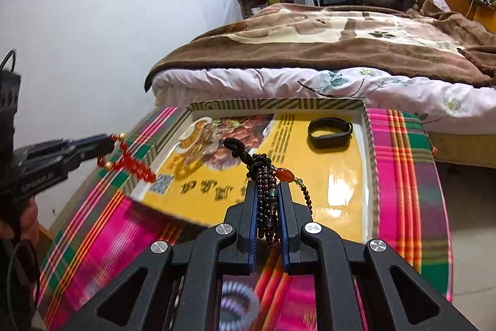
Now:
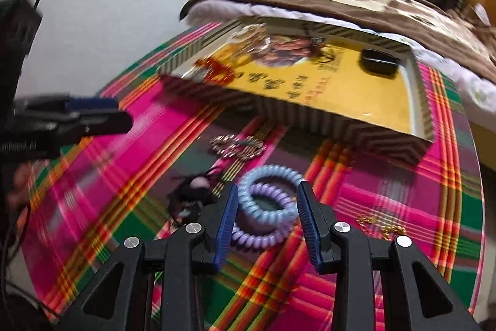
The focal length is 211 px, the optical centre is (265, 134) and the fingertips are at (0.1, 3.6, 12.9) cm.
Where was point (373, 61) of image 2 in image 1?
[321, 138]
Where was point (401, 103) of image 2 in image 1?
[354, 180]
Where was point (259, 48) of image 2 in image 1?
[207, 148]
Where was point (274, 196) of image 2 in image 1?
[231, 309]
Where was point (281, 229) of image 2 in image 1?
out of view
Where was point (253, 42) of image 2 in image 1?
[201, 141]
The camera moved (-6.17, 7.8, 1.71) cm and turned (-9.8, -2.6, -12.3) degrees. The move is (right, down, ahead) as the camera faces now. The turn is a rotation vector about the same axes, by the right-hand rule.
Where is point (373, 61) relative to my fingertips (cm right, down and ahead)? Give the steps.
In image 1: (321, 138)
Lens distortion: too large to triangulate
Depth ≈ 25.4 cm
Right of the camera ≈ 15.1 cm
Down from the camera ≈ -10.2 cm
From the fingertips = (right, down, depth) − fingertips = (15.1, -10.2, 25.4) − (0.1, 3.6, 12.9) = (15.0, -13.8, 12.5) cm
Between the fingers? no
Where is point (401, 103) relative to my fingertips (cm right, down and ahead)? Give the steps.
In image 1: (354, 180)
Lens distortion: too large to triangulate
Depth ≈ 22.1 cm
Right of the camera ≈ 17.0 cm
Down from the camera ≈ -3.9 cm
From the fingertips = (right, down, depth) − fingertips = (17.0, -3.9, 22.1) − (0.1, 3.6, 12.9) = (16.9, -7.5, 9.2) cm
Between the fingers? no
